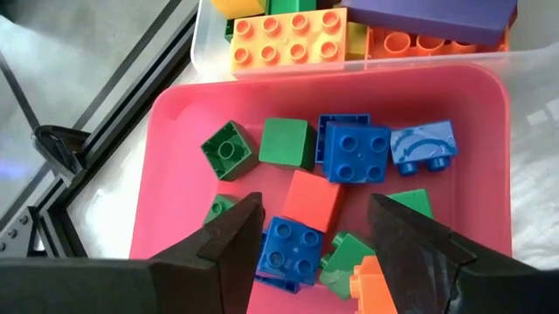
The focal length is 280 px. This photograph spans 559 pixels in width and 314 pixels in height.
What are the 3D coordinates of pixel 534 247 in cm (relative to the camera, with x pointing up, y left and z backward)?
(-4.8, -13.8, -15.3)

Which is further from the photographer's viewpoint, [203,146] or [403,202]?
[203,146]

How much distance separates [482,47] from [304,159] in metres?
0.11

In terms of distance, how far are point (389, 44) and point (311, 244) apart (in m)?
0.12

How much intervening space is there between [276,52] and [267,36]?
0.043ft

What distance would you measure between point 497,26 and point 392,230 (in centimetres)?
10.8

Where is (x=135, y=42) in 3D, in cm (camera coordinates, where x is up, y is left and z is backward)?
(67.2, 83.2, -159.7)

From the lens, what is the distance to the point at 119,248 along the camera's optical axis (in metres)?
0.26

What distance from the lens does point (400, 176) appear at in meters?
0.17

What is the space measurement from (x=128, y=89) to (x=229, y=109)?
137 mm

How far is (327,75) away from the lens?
14.0 centimetres

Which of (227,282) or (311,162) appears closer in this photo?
(227,282)

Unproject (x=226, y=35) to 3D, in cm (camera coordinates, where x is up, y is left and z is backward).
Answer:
(8.0, 3.5, -18.0)

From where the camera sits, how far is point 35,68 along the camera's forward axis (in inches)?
76.24

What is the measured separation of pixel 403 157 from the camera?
150mm

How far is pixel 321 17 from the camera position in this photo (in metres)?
0.14

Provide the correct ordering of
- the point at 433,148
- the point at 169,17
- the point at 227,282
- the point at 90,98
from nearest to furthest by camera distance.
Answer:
the point at 227,282 → the point at 433,148 → the point at 169,17 → the point at 90,98

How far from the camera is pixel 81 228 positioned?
10.91 inches

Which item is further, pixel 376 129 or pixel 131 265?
pixel 376 129

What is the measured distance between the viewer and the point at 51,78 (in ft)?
6.07

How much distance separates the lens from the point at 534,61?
0.12 metres

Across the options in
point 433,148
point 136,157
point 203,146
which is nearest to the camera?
point 433,148

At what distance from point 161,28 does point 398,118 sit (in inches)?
66.92
